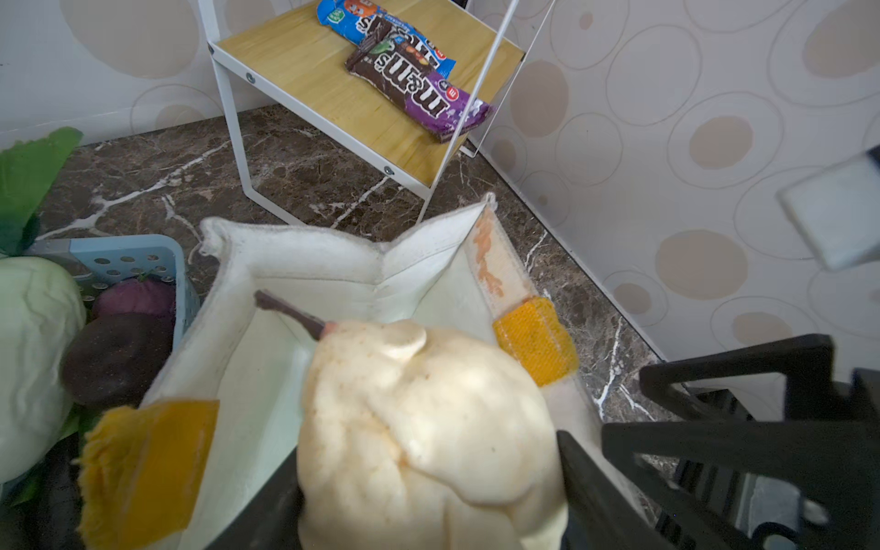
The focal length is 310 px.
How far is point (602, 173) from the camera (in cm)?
48.2
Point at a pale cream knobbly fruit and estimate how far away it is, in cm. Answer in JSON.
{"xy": [418, 418], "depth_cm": 6.7}
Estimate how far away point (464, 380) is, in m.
0.074
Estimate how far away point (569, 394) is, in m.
0.146
